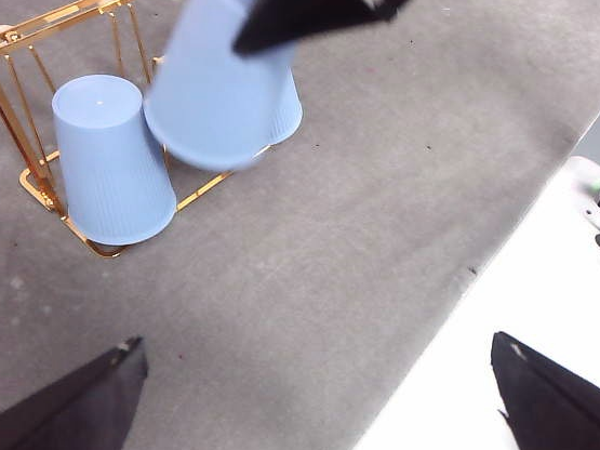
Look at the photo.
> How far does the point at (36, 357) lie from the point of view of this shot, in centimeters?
I'd say 38.6 centimeters.
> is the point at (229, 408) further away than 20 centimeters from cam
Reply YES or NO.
YES.
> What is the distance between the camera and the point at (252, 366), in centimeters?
Roughly 40.0 centimeters.
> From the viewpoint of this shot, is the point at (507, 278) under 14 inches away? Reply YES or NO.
NO.
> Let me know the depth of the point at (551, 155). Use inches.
22.7 inches, roughly.
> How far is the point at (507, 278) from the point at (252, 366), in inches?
I get 10.3 inches.
